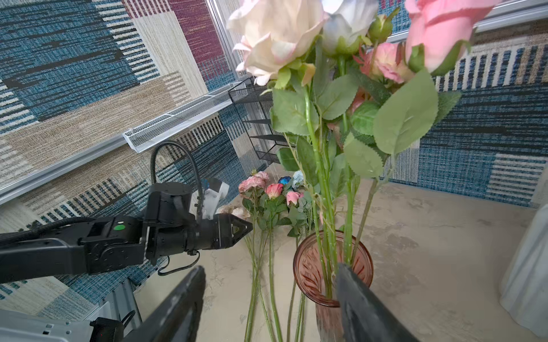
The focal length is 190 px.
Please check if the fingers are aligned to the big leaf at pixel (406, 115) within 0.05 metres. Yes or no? no
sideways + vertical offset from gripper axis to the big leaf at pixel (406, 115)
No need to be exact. right: 12 centimetres and up: 5 centimetres
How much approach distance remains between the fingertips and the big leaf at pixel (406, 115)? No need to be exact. 11 centimetres
